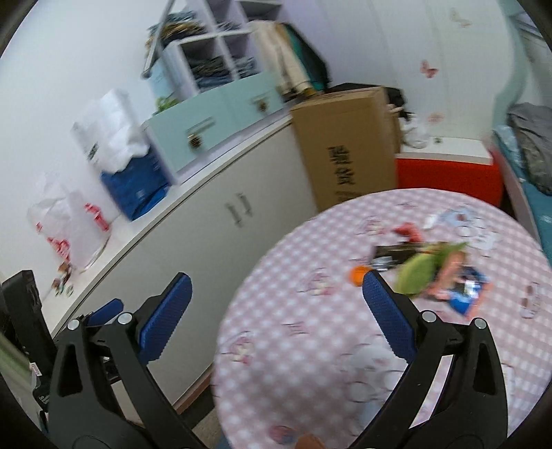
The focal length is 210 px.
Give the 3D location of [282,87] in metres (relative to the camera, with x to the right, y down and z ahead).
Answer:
(0.026, -0.707, 1.052)

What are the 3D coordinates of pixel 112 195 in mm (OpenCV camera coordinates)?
(-670, -71, 670)

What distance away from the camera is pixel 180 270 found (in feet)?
2.28

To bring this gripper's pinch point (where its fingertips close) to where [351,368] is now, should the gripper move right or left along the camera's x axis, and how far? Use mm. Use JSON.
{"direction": "right", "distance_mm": 84}

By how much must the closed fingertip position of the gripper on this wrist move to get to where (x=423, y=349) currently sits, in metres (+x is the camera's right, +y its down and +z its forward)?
(0.048, 0.009, -0.081)

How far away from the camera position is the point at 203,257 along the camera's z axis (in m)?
0.77

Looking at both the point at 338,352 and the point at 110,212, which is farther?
the point at 110,212

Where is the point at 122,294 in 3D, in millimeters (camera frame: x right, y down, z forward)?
(-506, 264, 521)

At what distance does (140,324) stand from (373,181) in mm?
1079

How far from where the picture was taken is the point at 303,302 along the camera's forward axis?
29.3 cm

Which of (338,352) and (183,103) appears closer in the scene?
(338,352)

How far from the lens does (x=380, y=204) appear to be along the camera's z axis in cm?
39.5

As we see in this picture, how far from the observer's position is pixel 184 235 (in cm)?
69.8

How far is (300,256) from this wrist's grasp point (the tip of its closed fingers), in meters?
0.25

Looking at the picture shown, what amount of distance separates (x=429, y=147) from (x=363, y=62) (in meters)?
0.73

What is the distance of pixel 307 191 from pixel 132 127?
0.97 m

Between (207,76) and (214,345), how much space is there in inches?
48.39

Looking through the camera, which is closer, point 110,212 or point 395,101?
point 110,212

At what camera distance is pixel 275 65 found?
97.4 cm

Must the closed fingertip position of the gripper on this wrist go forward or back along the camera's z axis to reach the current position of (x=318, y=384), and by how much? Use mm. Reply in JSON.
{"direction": "forward", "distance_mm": 57}

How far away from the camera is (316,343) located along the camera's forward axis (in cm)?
23.3

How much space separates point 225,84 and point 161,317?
3.365ft

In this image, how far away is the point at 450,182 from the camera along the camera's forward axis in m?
0.97

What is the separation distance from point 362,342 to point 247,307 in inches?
7.25

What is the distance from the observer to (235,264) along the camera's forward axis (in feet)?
2.93

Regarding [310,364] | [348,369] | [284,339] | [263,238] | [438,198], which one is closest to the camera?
[348,369]

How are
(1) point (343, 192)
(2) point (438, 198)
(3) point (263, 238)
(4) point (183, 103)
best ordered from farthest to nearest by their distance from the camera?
(1) point (343, 192) → (3) point (263, 238) → (4) point (183, 103) → (2) point (438, 198)
